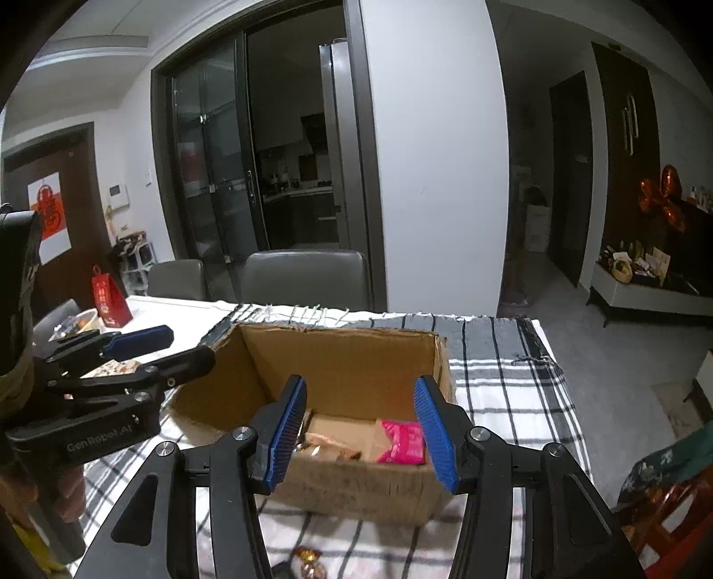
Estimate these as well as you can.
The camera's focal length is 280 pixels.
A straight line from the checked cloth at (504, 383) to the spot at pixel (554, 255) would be three hundred one centimetres long.
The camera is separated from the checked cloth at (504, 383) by thirty-seven centimetres.
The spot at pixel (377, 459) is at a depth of twenty-eight centimetres.
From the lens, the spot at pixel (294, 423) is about nine centimetres away.
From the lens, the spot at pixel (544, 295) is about one hundred ninety-seven centimetres away.
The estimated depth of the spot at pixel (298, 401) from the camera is ten centimetres.
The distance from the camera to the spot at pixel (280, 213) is three hundred thirty centimetres.
